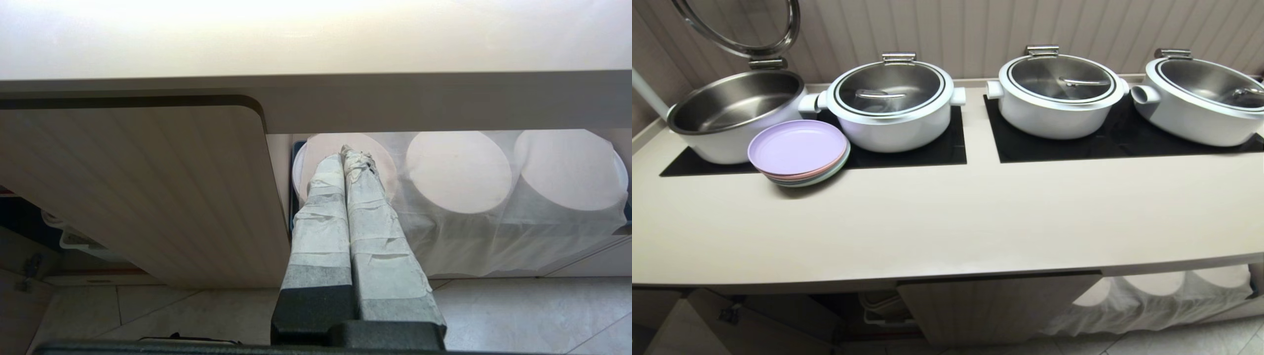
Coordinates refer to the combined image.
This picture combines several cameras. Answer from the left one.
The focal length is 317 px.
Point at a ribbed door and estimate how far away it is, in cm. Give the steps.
Location: (147, 197)
Opposite edges: (20, 196), (277, 191)
Apparent size = sqrt((277 - 20)^2 + (196 - 191)^2) = 257 px
Physical size ≈ 39.7 cm
Depth = focal length * physical size / apparent size = 317 * 39.7 / 257 = 49.0 cm
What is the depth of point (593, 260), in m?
0.903
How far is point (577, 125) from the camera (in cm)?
39.2
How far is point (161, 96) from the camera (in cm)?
33.1
